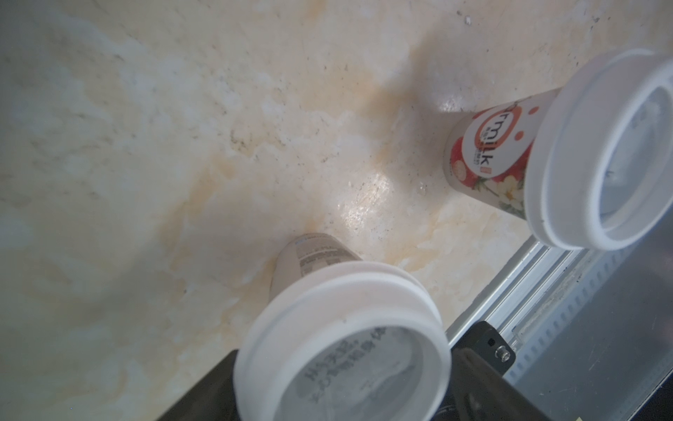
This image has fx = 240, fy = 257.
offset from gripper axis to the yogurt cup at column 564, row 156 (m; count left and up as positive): [-0.075, 0.070]
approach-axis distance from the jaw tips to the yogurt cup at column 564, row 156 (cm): 1.9
